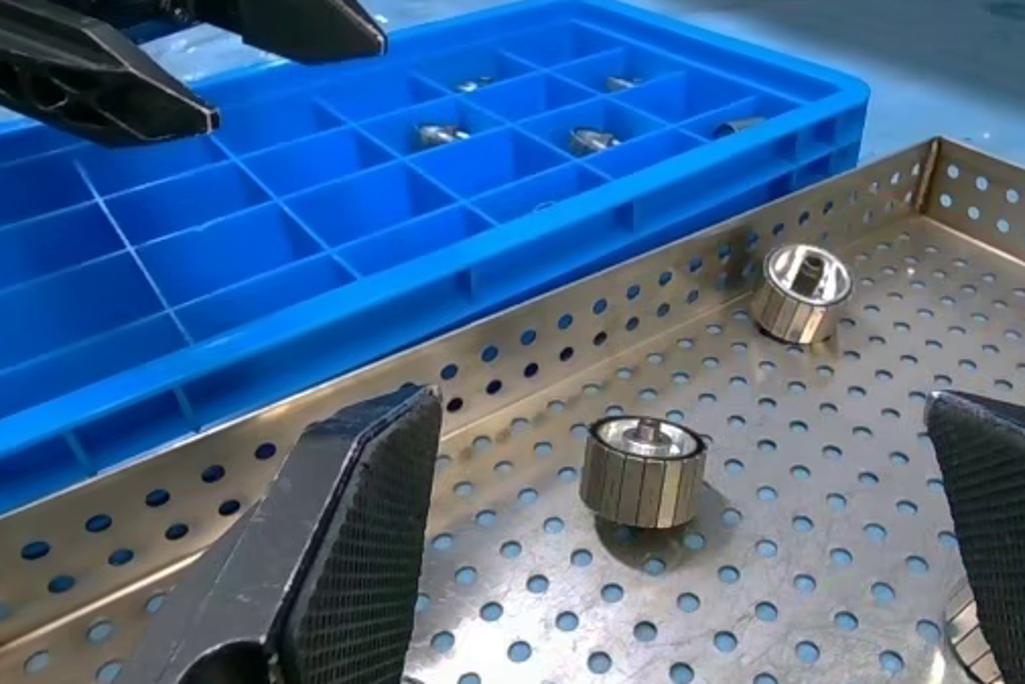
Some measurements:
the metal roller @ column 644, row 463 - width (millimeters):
32
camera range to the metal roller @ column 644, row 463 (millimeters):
214
